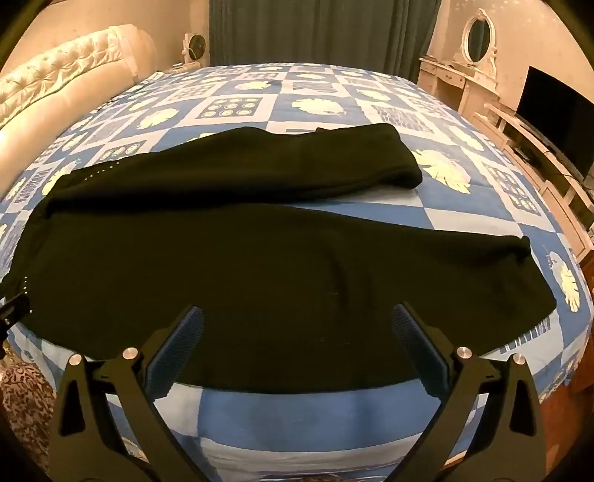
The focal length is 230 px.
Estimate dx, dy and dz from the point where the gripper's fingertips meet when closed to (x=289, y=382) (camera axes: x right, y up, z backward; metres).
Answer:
(-0.007, -0.061, -0.005)

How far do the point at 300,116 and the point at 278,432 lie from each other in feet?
1.699

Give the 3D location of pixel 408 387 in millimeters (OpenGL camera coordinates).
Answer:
(84, -112, -131)

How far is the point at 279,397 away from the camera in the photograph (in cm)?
12.9

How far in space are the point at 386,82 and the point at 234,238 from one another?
1166mm

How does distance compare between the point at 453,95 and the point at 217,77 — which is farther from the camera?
the point at 453,95

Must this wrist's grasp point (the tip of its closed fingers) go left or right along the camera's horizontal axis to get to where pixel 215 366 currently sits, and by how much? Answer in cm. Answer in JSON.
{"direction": "left", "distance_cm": 5.9}

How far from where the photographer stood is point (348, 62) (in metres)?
2.089

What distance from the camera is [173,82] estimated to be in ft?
2.911

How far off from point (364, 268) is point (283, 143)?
0.710 ft

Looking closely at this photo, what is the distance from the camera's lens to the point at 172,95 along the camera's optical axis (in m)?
0.652

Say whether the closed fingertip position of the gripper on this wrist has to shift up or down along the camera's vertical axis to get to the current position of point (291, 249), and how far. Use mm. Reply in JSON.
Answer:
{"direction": "up", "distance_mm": 28}

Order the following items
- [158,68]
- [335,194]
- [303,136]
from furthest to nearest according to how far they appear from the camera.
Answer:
[158,68] > [303,136] > [335,194]

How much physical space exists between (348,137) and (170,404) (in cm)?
38.1

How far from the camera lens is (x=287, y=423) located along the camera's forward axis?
0.116 metres

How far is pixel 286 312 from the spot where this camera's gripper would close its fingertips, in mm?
44

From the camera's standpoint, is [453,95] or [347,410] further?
[453,95]

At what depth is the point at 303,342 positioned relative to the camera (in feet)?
0.500

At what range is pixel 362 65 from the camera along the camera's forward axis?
210.2 cm

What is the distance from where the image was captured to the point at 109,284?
16.6cm

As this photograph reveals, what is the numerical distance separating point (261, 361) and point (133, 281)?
0.140 meters

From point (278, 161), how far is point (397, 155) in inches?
6.33

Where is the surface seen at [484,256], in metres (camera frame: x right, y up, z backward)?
(0.213, -0.020, -0.196)

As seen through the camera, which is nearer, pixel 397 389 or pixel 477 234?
pixel 397 389

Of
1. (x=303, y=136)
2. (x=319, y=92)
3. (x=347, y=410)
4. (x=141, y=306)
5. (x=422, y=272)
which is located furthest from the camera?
(x=319, y=92)

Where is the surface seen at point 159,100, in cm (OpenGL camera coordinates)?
(-52.6, 53.0, -63.1)

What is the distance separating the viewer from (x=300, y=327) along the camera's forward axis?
160 millimetres
